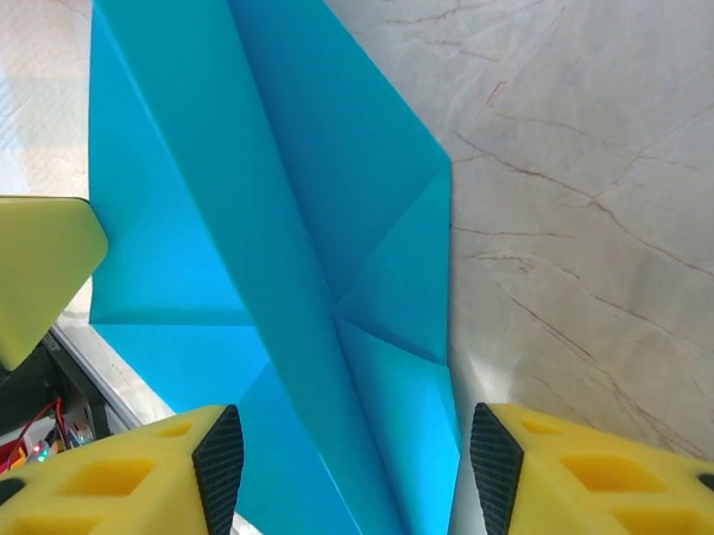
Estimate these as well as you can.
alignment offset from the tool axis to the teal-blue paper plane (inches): left 0.3, up 0.9
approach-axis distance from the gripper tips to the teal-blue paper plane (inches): 1.4
